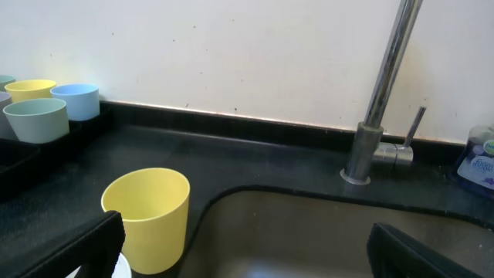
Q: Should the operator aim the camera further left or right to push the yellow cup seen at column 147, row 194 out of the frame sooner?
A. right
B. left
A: A
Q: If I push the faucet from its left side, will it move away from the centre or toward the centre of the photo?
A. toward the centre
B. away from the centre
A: B
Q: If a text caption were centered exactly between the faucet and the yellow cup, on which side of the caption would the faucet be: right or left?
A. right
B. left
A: A
